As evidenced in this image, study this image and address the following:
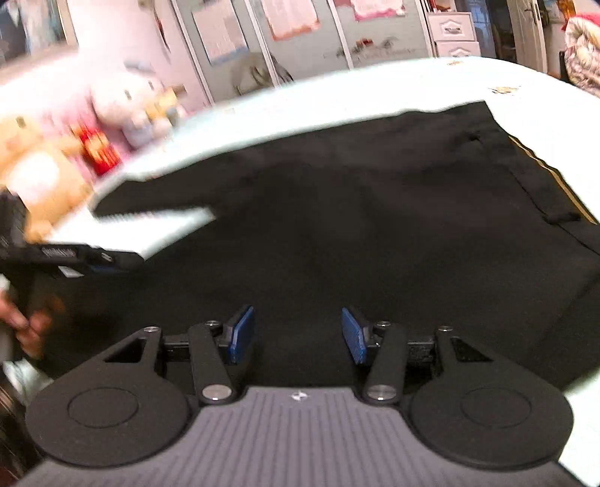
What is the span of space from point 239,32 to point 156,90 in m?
1.24

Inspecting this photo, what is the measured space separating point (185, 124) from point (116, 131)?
43.5 cm

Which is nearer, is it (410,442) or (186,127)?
(410,442)

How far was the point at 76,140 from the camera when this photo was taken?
87.8cm

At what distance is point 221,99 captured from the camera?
2.45 m

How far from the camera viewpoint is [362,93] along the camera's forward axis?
2.327 feet

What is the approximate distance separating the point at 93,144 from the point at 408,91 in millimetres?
1405

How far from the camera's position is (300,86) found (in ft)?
3.80

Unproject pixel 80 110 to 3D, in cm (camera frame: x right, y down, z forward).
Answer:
(-125.5, -75.8, 106.2)

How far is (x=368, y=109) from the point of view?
1.840ft

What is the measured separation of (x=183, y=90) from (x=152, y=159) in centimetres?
174.0

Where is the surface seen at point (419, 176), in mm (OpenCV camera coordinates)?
(117, -67, 255)

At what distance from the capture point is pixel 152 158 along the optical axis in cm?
93.0

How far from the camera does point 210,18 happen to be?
1.86m

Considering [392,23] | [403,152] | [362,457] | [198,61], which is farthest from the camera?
[198,61]

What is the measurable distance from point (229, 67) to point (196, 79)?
1.244 feet

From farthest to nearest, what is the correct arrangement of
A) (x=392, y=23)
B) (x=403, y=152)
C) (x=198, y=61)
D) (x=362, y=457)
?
(x=198, y=61), (x=392, y=23), (x=403, y=152), (x=362, y=457)

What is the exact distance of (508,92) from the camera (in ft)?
1.60

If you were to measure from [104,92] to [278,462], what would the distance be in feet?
5.63

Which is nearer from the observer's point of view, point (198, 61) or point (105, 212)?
point (105, 212)

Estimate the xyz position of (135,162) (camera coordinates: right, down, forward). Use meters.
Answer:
(-0.732, -0.358, 1.033)

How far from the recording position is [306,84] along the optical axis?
1173mm

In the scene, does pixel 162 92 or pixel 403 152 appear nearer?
pixel 403 152
